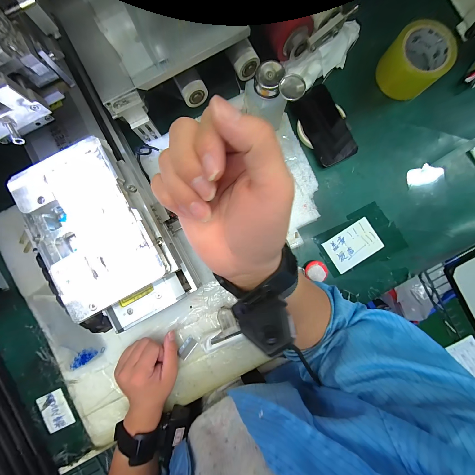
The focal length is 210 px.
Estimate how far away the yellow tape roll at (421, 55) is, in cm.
36.7
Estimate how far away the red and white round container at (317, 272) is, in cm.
37.6
